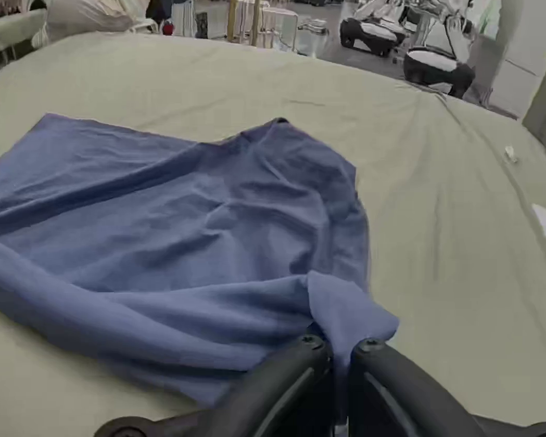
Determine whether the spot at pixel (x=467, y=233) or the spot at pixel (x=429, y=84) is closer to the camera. The spot at pixel (x=467, y=233)
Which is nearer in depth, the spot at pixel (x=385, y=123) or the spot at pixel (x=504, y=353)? The spot at pixel (x=504, y=353)
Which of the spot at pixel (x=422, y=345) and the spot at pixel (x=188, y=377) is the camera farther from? The spot at pixel (x=422, y=345)
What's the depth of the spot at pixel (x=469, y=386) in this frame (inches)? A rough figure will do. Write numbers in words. Eight inches
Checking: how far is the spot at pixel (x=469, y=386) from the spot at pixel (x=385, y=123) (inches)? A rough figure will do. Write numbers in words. Twenty-one inches
